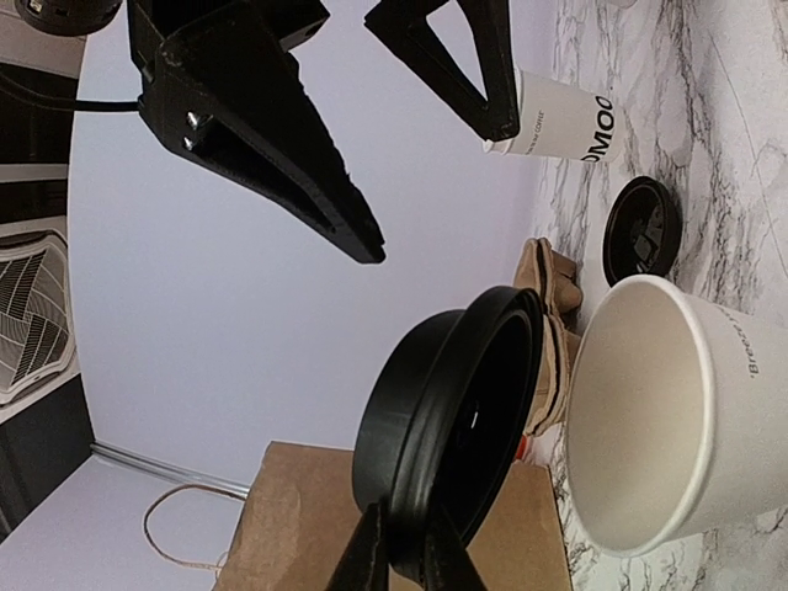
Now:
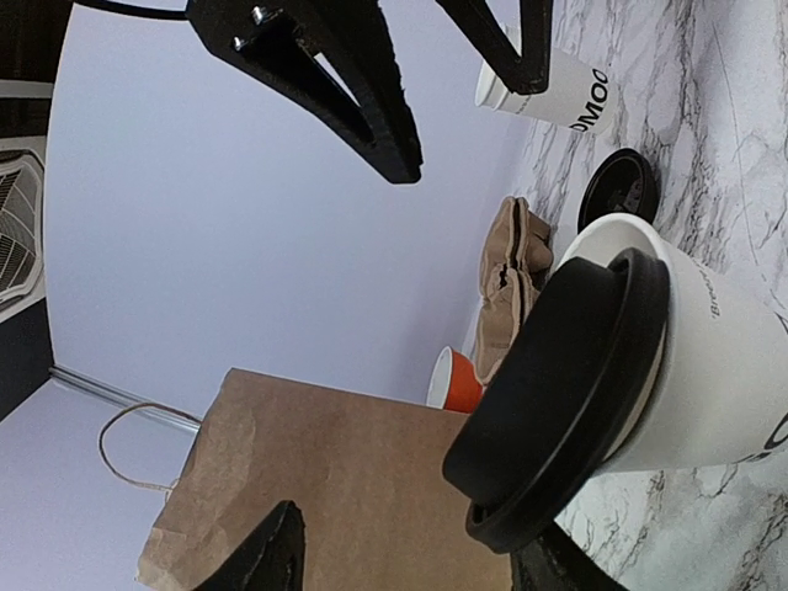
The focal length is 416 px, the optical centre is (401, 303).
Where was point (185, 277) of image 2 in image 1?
[217, 349]
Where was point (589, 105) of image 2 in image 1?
[597, 134]
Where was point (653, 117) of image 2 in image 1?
[663, 138]
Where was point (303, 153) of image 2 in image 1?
hidden
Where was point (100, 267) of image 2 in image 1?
[132, 345]
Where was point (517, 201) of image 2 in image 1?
[539, 242]
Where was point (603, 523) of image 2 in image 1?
[661, 566]
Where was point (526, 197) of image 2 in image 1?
[547, 236]
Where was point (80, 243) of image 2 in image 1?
[110, 322]
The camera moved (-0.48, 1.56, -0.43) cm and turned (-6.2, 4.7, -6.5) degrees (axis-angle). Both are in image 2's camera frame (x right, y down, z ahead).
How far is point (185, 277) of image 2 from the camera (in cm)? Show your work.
Same point in image 1: (217, 349)
Lens distortion: too large to triangulate
Estimated depth ≈ 74.3 cm
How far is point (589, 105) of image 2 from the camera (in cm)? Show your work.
Same point in image 1: (597, 134)
Lens distortion: too large to triangulate
Estimated depth ≈ 32.8 cm
